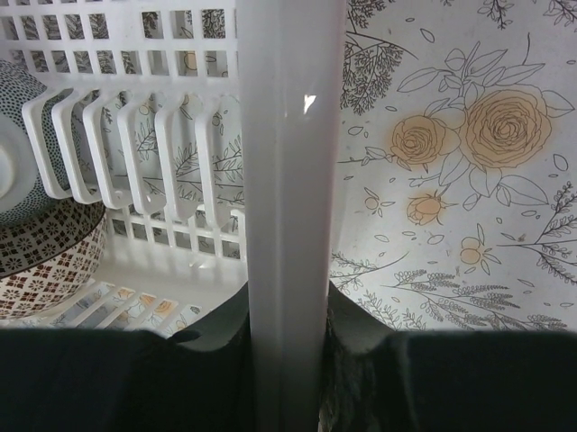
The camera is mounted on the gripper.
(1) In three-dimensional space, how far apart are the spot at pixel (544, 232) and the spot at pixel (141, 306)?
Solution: 0.29 m.
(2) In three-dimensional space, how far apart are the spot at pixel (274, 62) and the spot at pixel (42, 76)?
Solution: 0.25 m.
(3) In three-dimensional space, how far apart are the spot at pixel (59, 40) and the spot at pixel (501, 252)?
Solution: 0.30 m.
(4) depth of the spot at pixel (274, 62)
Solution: 0.06 m.
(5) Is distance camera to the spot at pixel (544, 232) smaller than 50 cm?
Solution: Yes.
